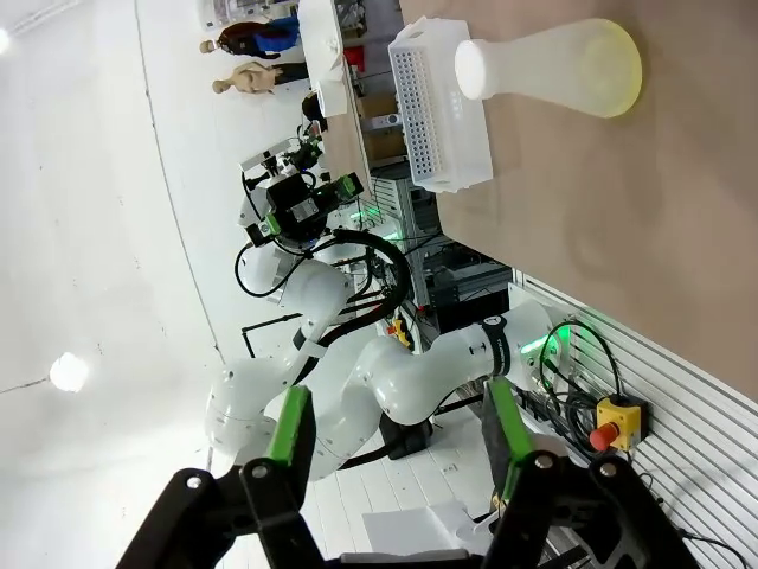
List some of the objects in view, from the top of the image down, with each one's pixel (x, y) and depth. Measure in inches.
1. translucent plastic bottle: [592, 66], 12.1 in
2. white plastic basket: [447, 140], 31.4 in

